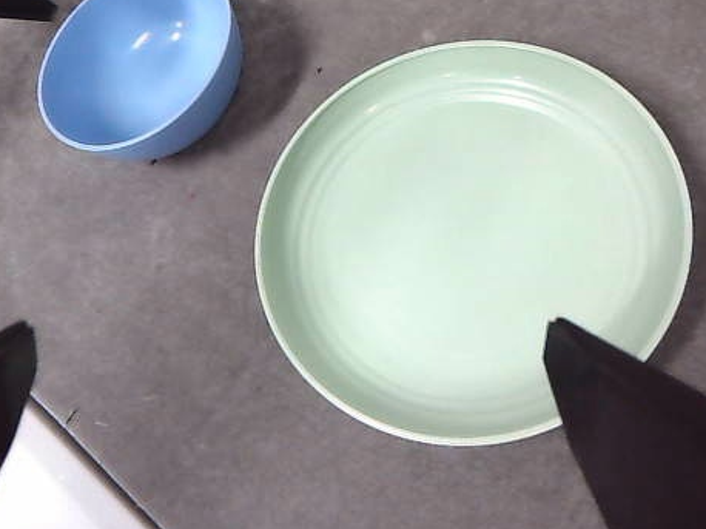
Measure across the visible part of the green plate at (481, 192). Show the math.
True span ~ 19.4 cm
Edge pixels: (301, 371), (642, 107)
Span in pixels = sqrt((642 - 301)**2 + (371 - 107)**2) = 431 px
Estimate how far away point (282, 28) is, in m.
0.450
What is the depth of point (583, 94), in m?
0.334
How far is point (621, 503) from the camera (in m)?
0.100
